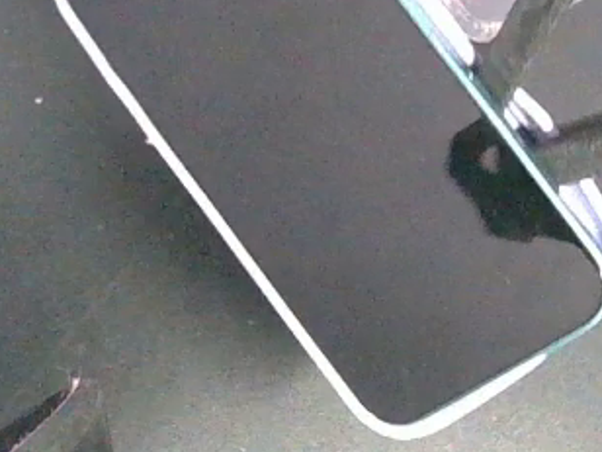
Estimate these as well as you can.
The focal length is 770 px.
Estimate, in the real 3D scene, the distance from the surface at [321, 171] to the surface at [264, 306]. roughly 6.7 cm
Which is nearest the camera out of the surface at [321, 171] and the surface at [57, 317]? the surface at [321, 171]
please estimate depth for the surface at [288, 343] roughly 23.4 cm
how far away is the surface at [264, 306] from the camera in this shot roughly 23.5 cm
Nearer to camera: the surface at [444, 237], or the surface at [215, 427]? the surface at [444, 237]
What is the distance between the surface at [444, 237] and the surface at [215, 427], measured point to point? roughly 9.1 cm
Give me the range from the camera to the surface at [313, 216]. roughly 18.6 cm
